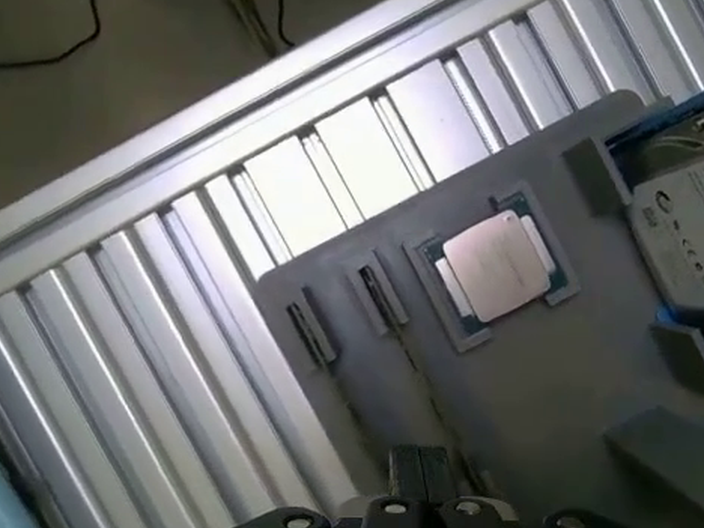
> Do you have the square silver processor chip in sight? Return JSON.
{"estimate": true}
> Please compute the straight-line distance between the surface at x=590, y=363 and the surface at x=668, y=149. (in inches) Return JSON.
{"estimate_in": 4.3}
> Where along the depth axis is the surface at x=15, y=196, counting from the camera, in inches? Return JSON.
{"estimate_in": 46.5}
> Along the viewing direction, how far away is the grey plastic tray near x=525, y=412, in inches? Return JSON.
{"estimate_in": 11.0}
